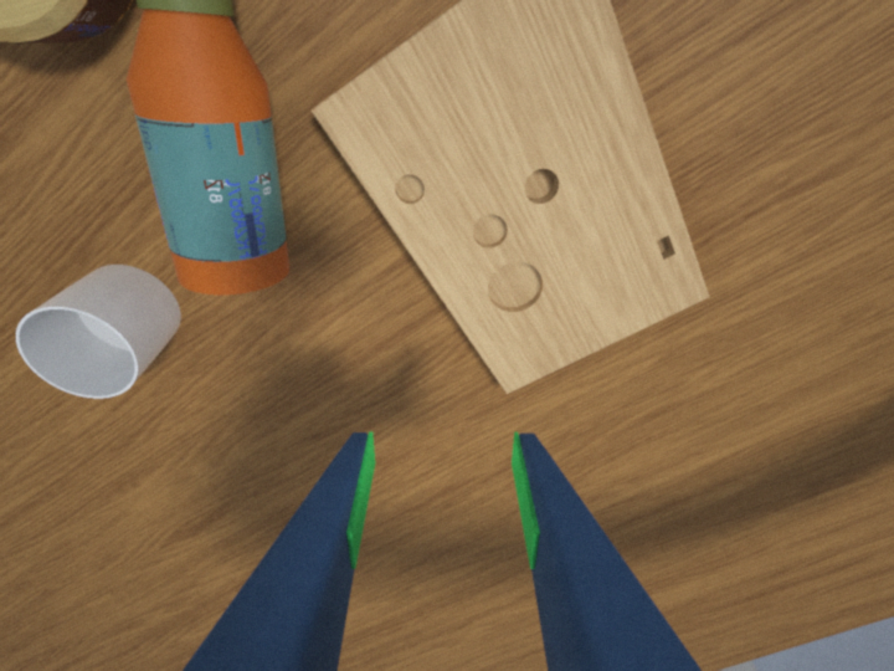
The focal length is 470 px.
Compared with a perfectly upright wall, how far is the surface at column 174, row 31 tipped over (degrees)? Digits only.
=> 64
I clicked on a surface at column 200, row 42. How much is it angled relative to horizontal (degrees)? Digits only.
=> 39
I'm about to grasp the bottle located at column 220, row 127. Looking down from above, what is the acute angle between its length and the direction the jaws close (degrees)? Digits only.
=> 87
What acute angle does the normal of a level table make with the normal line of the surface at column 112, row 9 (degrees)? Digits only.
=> 90
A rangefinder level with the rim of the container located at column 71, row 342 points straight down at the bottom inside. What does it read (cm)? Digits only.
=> 3.8
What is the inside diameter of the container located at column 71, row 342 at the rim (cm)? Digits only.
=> 4.7
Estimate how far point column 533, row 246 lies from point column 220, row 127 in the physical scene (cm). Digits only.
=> 13.8
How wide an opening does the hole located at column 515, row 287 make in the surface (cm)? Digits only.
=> 2.8
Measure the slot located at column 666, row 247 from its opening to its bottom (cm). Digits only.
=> 0.7
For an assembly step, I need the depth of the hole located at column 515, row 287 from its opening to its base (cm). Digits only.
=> 0.5
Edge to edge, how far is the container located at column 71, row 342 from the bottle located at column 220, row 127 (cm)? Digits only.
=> 3.1
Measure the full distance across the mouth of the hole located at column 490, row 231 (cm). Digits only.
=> 1.6
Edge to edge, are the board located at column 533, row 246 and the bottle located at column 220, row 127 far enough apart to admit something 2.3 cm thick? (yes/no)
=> no
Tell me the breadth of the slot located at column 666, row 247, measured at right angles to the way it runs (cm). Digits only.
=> 0.6
